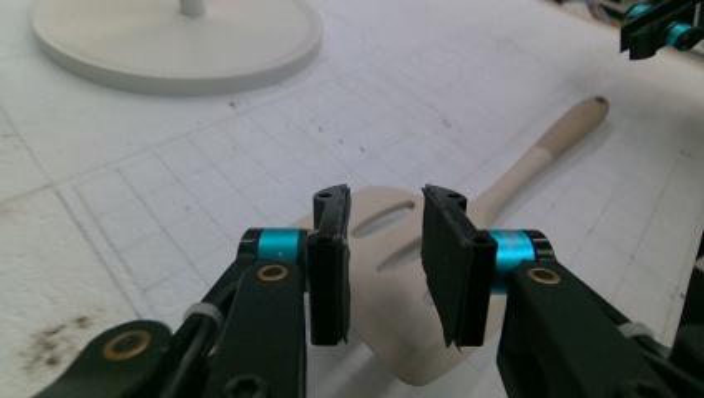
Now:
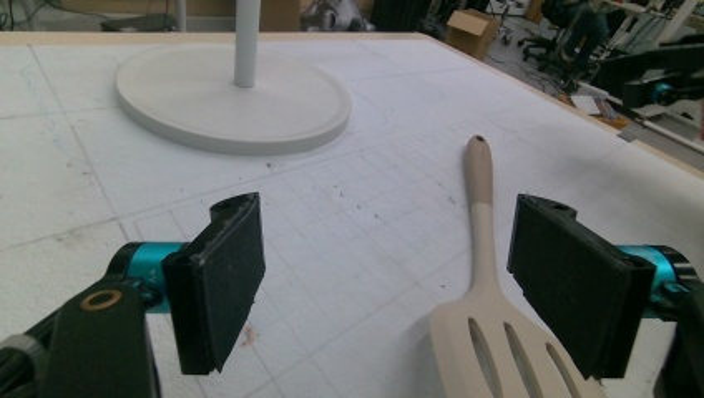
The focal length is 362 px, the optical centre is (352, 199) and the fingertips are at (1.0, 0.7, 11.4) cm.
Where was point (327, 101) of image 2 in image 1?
[294, 25]
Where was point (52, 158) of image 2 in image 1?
out of view
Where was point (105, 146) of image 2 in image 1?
[29, 101]
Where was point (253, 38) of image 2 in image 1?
out of view
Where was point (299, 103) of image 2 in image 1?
[261, 29]
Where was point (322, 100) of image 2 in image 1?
[288, 23]
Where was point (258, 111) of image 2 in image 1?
[211, 43]
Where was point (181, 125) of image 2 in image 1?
[119, 66]
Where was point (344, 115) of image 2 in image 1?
[315, 38]
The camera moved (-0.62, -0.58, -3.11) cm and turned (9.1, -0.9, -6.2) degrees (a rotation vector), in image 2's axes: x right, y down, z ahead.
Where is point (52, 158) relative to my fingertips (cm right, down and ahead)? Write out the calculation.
Same point in image 1: out of view, so can't triangulate
Estimated depth ≈ 22.7 cm
Right of the camera ≈ -19.1 cm
Down from the camera ≈ -2.6 cm
Offset = (right, down, depth) − fingertips = (-19.1, -2.6, 22.7) − (1.0, 0.7, 11.4) = (-20.1, -3.3, 11.3) cm
Would closing now pinch that exact spot? no
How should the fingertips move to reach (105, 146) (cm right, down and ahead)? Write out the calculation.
Same point in image 1: (29, 101)
Lens distortion: small
Corrected for the turn = (29, 101) rotated by (-9.1, 0.9, 6.2) degrees = (59, 129)
Parallax in x = 59 − 105 = -46 px
Pixels from centre = 59 − 352 = -293 px
Depth = (focal length × move right − pixels from centre × move ahead) / parallax = (362 × (-0.62) − (-293) × (-3.11)) / (-46) = (-224.44 − 911.23) / (-46) = -1135.67 / (-46) = 24.7 cm
Right of the camera ≈ -17.0 cm
Down from the camera ≈ -3.6 cm
Offset = (right, down, depth) − fingertips = (-17.0, -3.6, 24.7) − (1.0, 0.7, 11.4) = (-18.0, -4.3, 13.3) cm
Would closing now pinch that exact spot? no
